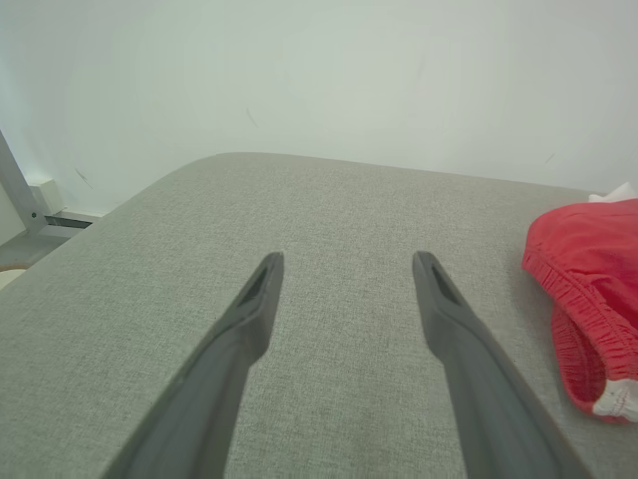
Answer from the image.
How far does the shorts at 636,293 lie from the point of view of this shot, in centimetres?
16.5 cm

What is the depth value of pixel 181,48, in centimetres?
63.8 cm

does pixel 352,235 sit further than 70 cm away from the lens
nope

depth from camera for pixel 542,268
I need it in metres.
0.213 m

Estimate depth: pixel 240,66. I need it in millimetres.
628 mm

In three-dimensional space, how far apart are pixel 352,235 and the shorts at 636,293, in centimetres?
20.7 cm

